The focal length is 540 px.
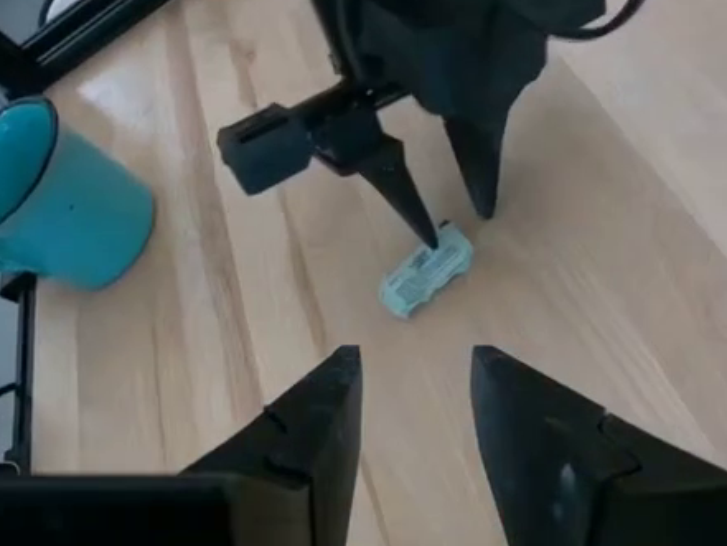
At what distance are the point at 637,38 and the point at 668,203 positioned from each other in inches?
4.11

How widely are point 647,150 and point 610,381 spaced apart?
11.8 centimetres

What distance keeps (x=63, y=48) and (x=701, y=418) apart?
2.017 feet

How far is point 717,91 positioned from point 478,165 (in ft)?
0.41

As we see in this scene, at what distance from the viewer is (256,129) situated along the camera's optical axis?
0.21 meters

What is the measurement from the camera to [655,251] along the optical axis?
0.803ft

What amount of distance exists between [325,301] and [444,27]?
0.17 meters

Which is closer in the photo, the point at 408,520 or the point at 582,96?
the point at 408,520

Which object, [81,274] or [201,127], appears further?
[201,127]

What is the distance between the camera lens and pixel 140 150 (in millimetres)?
440

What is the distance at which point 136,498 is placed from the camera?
3.5 cm

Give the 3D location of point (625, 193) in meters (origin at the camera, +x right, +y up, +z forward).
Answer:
(0.128, 0.039, 0.261)

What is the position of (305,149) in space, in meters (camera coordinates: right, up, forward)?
(-0.023, 0.050, 0.217)

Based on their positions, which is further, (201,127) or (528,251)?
(201,127)

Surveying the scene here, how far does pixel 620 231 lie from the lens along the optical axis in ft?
0.83

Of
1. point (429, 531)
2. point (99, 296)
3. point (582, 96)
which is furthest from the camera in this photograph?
point (99, 296)

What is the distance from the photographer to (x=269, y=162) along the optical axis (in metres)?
0.21

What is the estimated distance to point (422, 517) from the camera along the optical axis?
240mm

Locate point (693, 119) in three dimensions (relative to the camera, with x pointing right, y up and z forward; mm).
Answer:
(162, 75, 261)

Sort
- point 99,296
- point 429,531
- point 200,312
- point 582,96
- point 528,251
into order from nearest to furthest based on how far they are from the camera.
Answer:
point 429,531 → point 528,251 → point 582,96 → point 200,312 → point 99,296

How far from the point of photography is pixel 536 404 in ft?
0.25

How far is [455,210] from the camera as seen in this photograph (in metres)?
0.30

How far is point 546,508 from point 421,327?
205 millimetres
